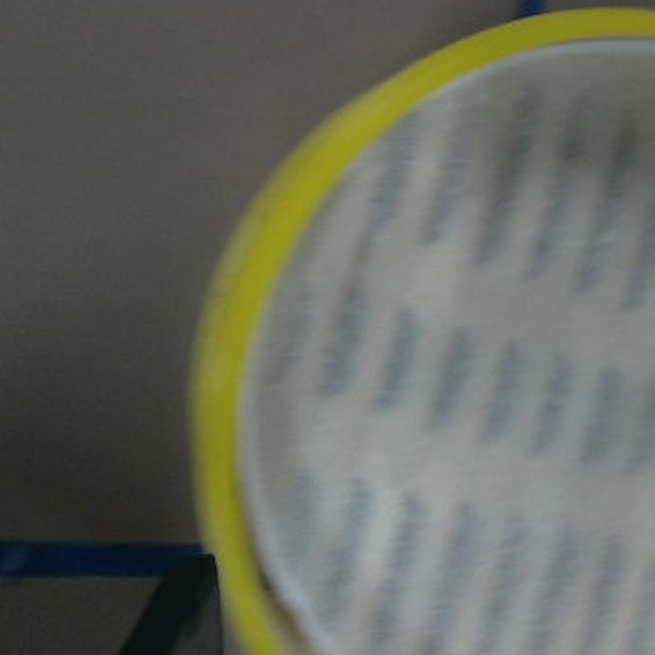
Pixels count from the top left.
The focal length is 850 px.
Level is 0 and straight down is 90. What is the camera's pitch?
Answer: 78°
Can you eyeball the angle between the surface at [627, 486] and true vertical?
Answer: 82°
